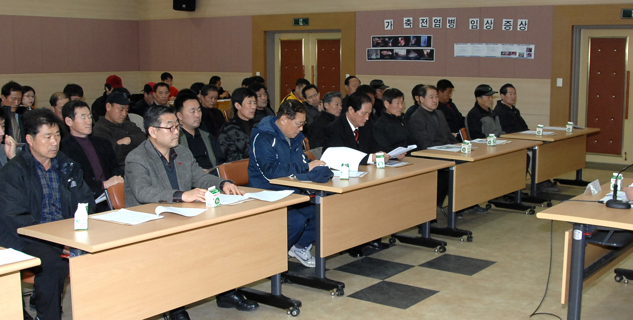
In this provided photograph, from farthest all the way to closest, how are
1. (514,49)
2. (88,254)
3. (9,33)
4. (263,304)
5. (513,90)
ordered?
(9,33), (514,49), (513,90), (263,304), (88,254)

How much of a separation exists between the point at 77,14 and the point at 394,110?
9383mm

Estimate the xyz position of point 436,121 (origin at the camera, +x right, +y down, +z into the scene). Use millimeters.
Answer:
(1284, -412, 7263)

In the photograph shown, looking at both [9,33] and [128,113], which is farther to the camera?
[9,33]

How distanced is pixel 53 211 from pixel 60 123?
3.43ft

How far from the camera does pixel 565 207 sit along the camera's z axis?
12.6ft

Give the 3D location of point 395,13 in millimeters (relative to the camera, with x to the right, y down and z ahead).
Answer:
(1322, -2435, 11393)

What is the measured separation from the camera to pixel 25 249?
374cm

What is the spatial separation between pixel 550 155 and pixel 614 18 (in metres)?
3.10

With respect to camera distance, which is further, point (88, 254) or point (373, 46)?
point (373, 46)

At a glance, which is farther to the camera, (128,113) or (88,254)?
(128,113)

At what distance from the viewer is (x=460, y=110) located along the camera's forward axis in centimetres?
1098

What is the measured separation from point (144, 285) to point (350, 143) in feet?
9.22

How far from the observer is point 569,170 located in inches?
320

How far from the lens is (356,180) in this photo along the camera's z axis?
482 centimetres

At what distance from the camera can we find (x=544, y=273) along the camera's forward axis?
5.09 meters

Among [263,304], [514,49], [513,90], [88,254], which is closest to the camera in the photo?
[88,254]

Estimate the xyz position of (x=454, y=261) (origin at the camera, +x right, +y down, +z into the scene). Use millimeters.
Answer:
(1113, 816, 5458)

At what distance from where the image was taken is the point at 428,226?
593 centimetres

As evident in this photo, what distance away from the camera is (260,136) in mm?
4931

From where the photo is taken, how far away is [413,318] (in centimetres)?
421

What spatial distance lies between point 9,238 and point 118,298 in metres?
0.73

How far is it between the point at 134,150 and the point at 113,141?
205cm
